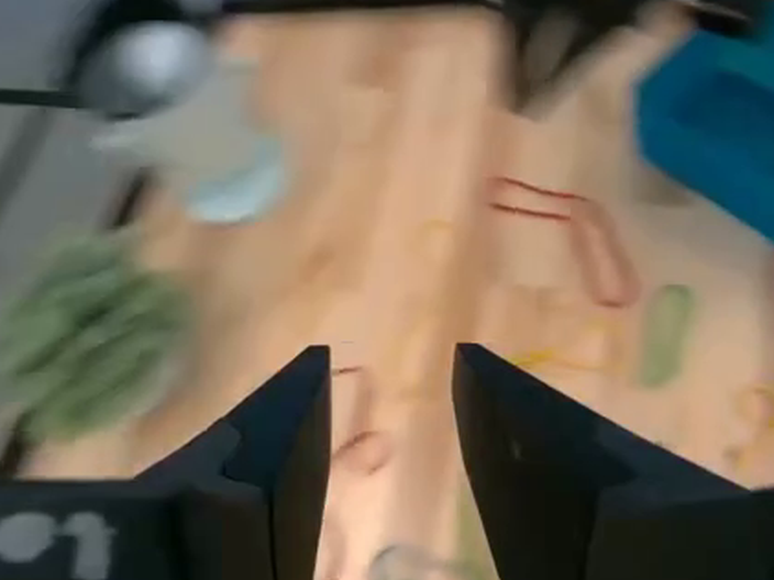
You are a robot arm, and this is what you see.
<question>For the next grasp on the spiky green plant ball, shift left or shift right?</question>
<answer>Left</answer>
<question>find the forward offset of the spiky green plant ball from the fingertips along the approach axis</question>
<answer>0.275 metres</answer>
